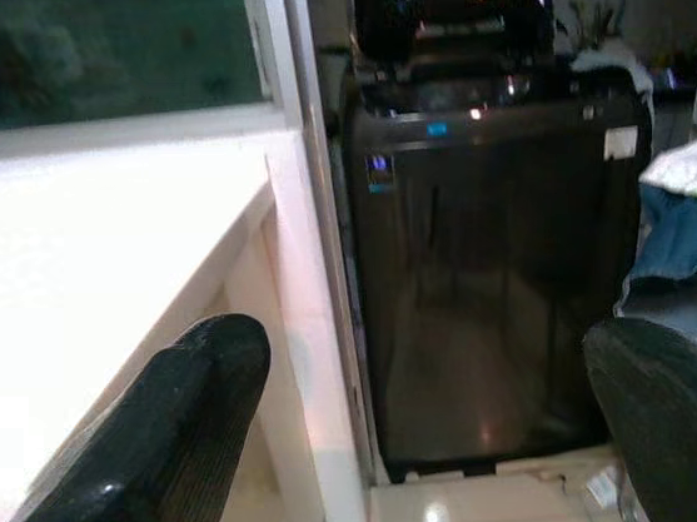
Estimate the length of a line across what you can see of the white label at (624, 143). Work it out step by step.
Actual size ≈ 5.2 cm
Edge pixels: (605, 143), (636, 143)
Size in the image = 636 - 605 = 31 px
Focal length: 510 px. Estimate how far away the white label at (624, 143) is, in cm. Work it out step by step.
Distance from the camera = focal length × actual size / size in the image = 510 × 5.2 / 31 = 85.5 cm
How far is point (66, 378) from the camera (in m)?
0.313
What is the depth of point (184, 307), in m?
0.401
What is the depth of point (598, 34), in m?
1.107
